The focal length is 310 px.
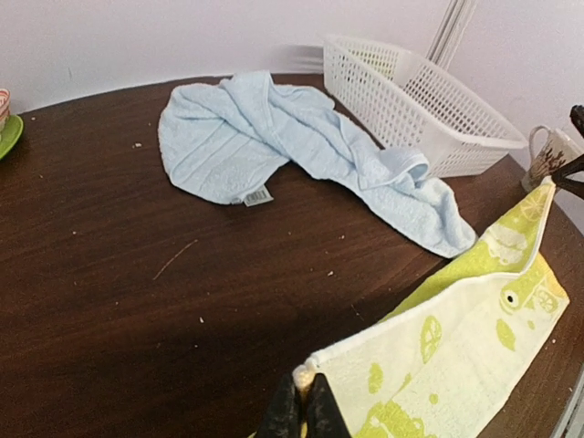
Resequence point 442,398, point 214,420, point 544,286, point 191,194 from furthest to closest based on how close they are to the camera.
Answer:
point 544,286, point 191,194, point 442,398, point 214,420

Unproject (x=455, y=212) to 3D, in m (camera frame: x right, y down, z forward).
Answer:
(0.186, -0.019, 0.335)

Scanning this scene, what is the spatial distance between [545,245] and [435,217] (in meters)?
0.26

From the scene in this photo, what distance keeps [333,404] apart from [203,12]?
55.5 centimetres

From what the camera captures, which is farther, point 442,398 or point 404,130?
point 404,130

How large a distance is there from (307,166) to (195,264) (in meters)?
0.18

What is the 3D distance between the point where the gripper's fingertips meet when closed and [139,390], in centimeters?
15.2

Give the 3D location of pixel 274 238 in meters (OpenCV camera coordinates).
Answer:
(-0.024, 0.010, 0.289)

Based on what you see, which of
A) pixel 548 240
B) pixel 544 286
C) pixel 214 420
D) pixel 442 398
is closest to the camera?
pixel 214 420

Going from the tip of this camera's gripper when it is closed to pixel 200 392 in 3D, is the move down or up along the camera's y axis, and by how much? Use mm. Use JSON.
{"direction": "down", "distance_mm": 62}

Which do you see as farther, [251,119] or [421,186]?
[251,119]

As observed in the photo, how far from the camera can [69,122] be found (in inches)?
13.11

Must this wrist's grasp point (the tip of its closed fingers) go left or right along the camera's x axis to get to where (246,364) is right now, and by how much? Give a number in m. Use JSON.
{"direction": "left", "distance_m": 0.040}

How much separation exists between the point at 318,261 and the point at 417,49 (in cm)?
73.7

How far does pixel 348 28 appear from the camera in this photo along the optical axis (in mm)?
569

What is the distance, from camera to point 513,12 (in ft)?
1.67

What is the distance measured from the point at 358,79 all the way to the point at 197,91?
0.23m

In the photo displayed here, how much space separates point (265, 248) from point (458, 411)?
8.99 inches

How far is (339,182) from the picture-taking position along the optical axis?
338mm

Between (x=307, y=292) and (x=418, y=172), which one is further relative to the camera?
(x=418, y=172)

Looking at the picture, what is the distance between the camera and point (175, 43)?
0.43 meters

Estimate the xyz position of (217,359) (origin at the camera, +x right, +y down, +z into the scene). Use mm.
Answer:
(-60, 96, 205)

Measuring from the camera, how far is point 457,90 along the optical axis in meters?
0.50

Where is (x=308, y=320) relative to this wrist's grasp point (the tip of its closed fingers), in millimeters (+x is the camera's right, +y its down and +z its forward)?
(6, 23, 150)

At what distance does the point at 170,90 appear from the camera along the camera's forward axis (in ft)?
1.41

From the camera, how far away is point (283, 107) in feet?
1.34

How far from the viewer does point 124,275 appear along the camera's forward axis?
22.7 centimetres
